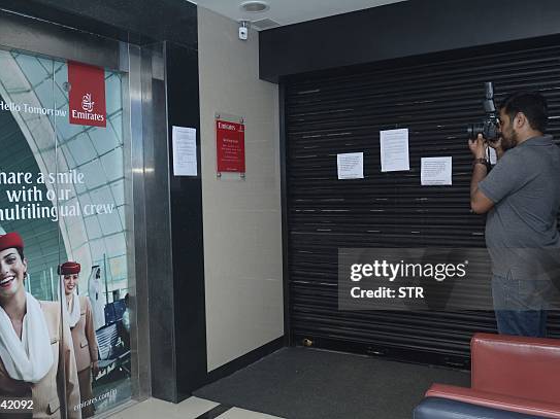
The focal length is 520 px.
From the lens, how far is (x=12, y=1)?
2.39 meters

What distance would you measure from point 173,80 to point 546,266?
2.32 m

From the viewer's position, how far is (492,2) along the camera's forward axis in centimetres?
307

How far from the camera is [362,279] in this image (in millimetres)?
3994

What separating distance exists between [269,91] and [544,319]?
252 cm

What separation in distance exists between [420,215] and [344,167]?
0.68 meters

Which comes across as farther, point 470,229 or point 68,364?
point 470,229

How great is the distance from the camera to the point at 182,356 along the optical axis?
10.5ft

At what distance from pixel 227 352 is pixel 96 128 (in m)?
1.74

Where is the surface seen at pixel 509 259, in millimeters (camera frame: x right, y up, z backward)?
(1171, -257, -2639)

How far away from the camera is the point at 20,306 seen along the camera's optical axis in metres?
2.58

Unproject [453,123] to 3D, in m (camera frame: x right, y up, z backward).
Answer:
(1.20, 0.60, -3.60)

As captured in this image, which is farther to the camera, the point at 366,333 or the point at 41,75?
the point at 366,333

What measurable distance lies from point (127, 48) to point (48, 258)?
133cm

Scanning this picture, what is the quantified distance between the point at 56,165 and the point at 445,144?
251cm

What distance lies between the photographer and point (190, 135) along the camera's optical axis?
3.25 m

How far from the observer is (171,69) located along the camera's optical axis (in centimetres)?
311

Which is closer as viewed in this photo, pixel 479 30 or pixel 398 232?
pixel 479 30

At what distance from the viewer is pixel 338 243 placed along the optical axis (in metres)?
4.07

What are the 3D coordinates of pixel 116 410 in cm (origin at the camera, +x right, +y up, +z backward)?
(-97, -119, -307)

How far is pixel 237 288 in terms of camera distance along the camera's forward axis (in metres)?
3.74
